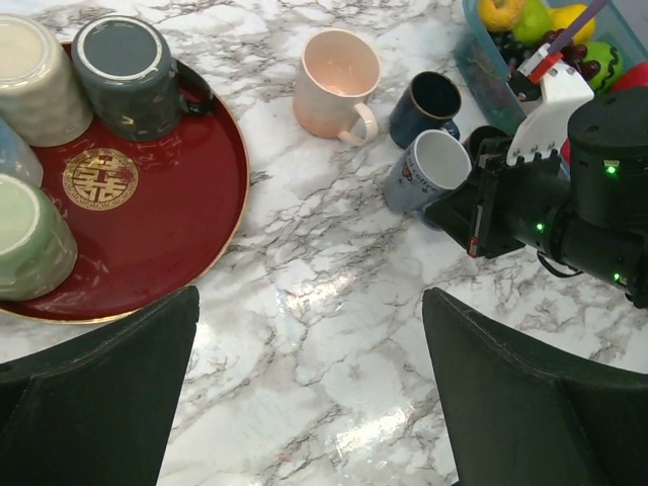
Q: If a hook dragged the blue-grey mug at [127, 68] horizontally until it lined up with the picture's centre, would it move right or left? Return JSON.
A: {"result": "right"}
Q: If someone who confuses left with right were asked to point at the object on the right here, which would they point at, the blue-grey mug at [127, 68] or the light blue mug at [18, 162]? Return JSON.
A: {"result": "the light blue mug"}
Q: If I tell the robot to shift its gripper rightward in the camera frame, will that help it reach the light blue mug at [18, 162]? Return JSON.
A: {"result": "no"}
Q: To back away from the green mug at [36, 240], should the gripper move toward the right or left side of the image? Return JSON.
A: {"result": "right"}
